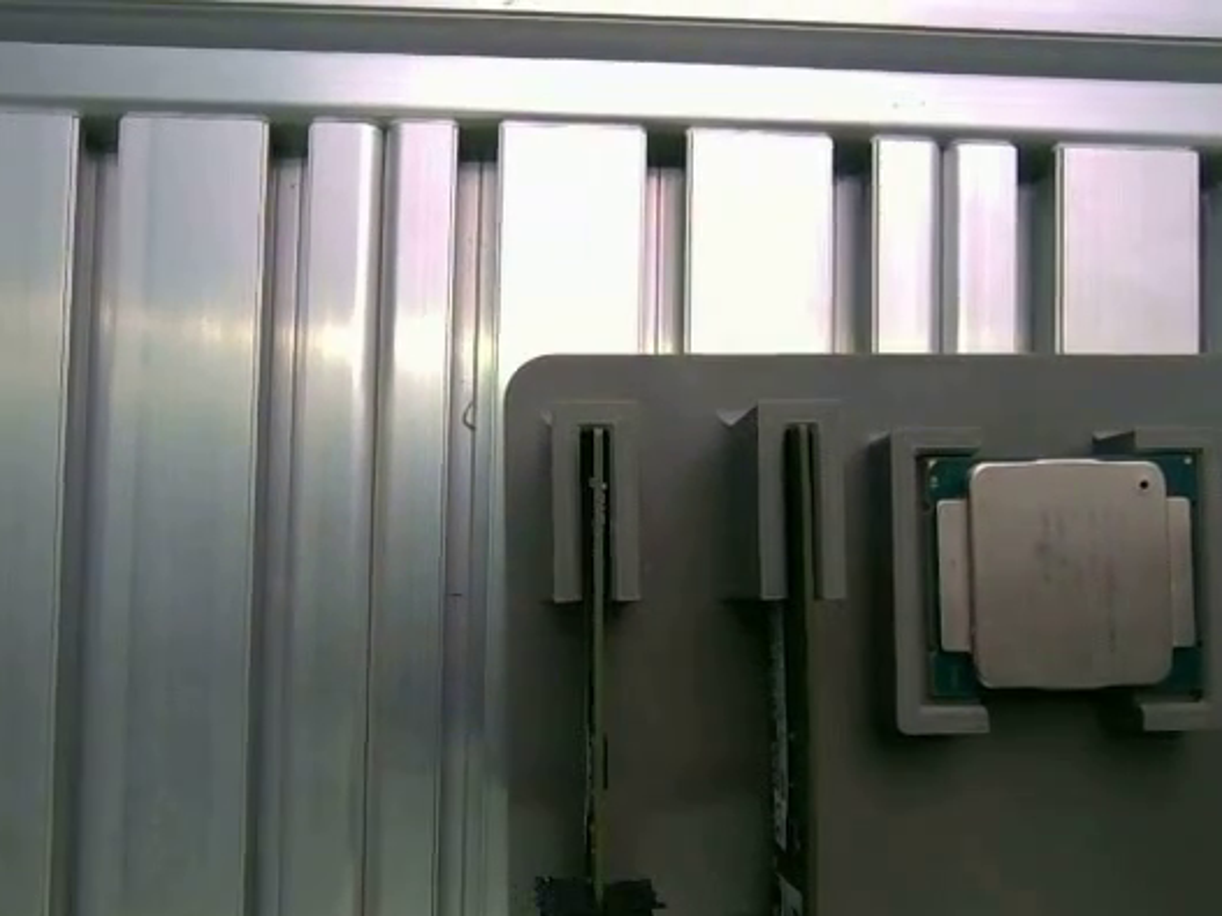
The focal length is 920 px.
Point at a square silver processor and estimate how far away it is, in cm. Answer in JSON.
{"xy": [1065, 573], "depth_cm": 17.0}
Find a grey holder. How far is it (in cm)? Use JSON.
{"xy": [694, 764], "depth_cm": 18.0}
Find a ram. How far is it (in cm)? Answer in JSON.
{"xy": [597, 629], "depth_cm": 16.2}
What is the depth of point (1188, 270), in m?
0.19
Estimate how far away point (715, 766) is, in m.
0.18
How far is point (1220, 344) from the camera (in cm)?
19.5
